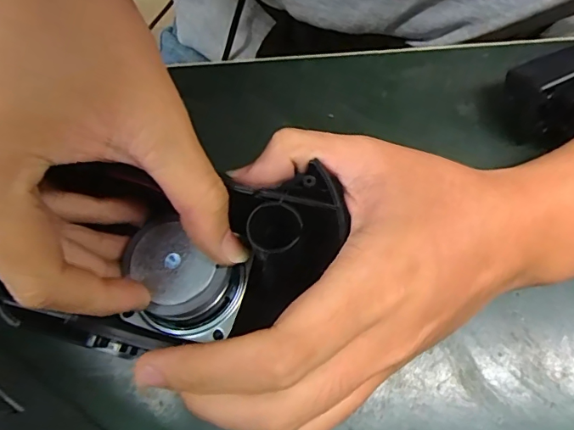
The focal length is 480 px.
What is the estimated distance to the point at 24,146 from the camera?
140mm

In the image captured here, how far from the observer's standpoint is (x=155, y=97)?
0.543ft

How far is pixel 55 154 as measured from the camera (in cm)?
14.8

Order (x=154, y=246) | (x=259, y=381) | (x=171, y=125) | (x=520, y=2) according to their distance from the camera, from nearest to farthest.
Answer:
(x=259, y=381), (x=171, y=125), (x=154, y=246), (x=520, y=2)

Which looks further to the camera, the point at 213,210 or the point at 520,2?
the point at 520,2

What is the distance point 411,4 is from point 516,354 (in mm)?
201

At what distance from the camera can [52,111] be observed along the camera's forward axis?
145mm

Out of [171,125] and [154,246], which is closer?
[171,125]

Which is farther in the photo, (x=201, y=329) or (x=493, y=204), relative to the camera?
(x=201, y=329)

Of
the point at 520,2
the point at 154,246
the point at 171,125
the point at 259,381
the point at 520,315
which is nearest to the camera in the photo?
the point at 259,381

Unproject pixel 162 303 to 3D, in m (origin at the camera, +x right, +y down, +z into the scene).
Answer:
(-0.049, 0.035, 0.192)

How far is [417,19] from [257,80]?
0.343ft

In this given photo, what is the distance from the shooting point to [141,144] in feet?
0.539

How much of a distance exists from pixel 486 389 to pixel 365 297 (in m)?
0.118

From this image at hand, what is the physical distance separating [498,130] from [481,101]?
0.020m

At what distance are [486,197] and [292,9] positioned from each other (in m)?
0.191

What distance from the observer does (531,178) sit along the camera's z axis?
19.2cm

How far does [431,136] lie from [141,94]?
0.163 m

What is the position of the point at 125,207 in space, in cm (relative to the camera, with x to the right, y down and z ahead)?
(-6.8, -0.3, 20.8)

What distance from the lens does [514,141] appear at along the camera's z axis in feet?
0.850

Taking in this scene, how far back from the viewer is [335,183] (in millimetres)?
190

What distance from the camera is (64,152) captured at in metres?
0.150

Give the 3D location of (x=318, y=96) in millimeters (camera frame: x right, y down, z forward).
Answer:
(18, -67, 275)
